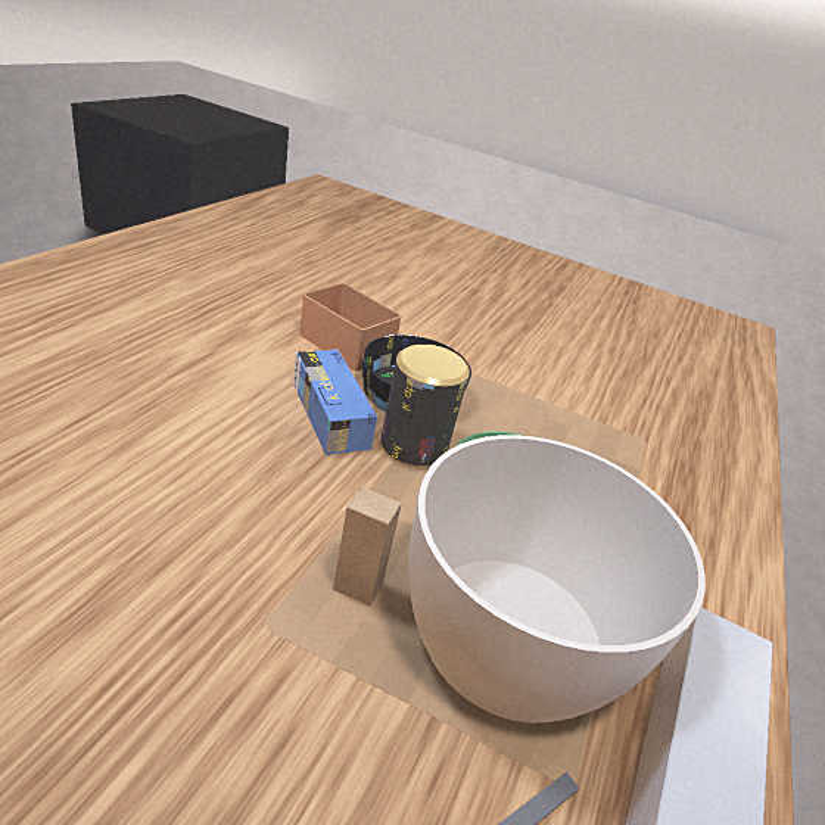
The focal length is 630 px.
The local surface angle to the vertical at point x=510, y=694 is 12°.
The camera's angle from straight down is 56°.
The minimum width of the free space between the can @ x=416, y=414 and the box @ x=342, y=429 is 0.011 meters.
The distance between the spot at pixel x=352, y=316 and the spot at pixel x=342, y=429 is 0.276 meters.
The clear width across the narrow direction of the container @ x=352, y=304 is 0.071 meters.
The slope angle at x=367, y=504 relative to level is 1°.
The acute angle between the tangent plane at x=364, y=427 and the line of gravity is 0°.
